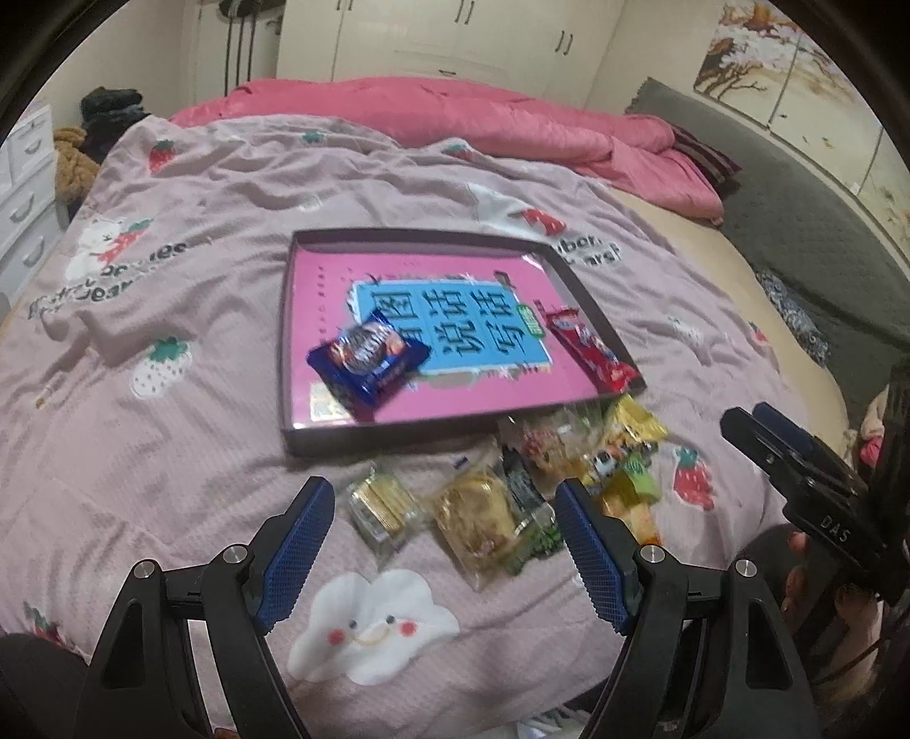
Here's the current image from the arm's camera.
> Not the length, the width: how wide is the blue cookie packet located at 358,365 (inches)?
2.6
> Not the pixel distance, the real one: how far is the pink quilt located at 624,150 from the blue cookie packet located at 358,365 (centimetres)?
117.9
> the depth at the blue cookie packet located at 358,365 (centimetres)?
23.4
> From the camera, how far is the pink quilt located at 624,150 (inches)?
33.5
